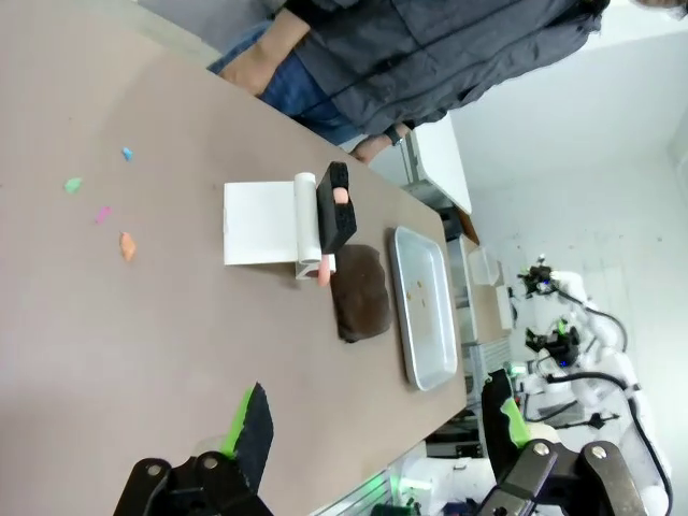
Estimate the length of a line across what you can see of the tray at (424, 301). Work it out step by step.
Physical size ≈ 36.0 cm
Edge pixels: (414, 232), (435, 386)
Size in pixels = √((435 − 414)² + (386 − 232)²) = 155 px
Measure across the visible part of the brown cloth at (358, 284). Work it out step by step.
Physical size ≈ 16.0 cm
Edge pixels: (352, 245), (367, 337)
Size in pixels = √((367 − 352)² + (337 − 245)²) = 93 px
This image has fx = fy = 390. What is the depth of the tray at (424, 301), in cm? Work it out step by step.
Depth = focal length × physical size ÷ size in pixels = 390 × 36.0 ÷ 155 = 90.6 cm
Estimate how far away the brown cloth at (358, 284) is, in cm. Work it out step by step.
Depth = focal length × physical size ÷ size in pixels = 390 × 16.0 ÷ 93 = 67.1 cm
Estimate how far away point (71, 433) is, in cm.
24.3
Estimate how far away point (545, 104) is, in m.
2.458
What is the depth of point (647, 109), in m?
2.269
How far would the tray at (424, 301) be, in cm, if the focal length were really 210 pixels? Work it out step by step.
Depth = focal length × physical size ÷ size in pixels = 210 × 36.0 ÷ 155 = 48.8 cm
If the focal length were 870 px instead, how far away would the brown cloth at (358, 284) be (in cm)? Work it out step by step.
Depth = focal length × physical size ÷ size in pixels = 870 × 16.0 ÷ 93 = 149.7 cm
